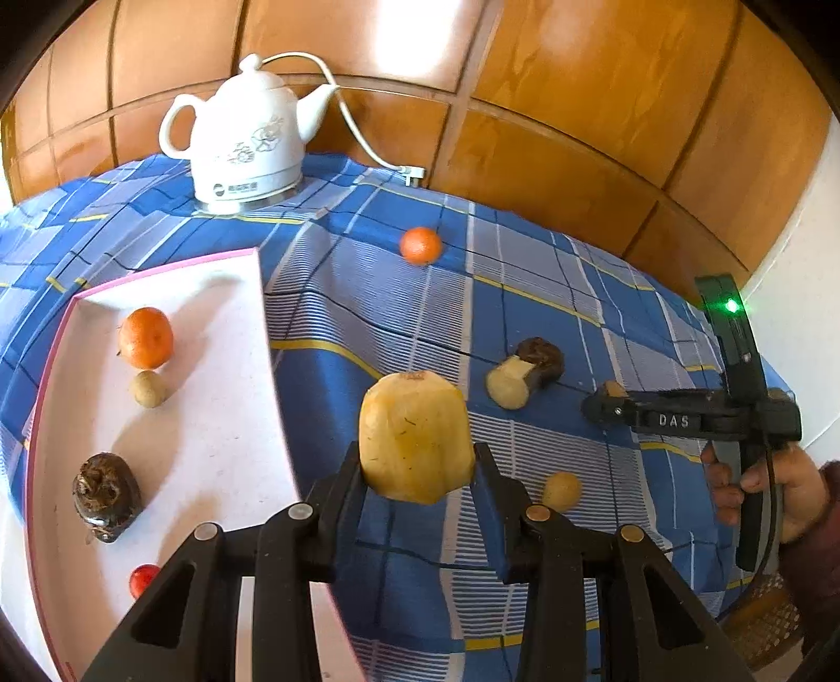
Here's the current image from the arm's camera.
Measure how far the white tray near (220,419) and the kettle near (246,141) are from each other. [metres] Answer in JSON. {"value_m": 0.291}
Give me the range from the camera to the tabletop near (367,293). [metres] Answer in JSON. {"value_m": 0.260}
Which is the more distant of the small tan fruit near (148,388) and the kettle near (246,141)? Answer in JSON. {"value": "kettle"}
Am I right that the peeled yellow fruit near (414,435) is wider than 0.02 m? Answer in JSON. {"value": true}
